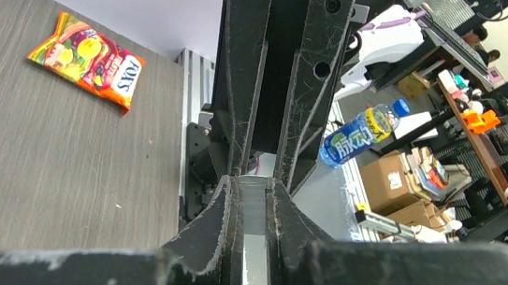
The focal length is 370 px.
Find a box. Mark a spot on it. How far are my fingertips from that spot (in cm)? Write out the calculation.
Where the fingertips would meet: at (252, 182), depth ≈ 14.9 cm
Box: at (389, 193), depth ≈ 238.1 cm
Forward = object depth - fingertip depth = 238.1 - 14.9 = 223.2 cm
Right of the fingertips ≈ 83.9 cm
Down from the fingertips ≈ 34.8 cm
Straight-line distance = √(forward² + right² + down²) = √(223.2² + 83.9² + 34.8²) = 241.0 cm
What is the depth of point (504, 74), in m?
3.240
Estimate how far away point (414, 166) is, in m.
2.474
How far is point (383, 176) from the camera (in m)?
2.475
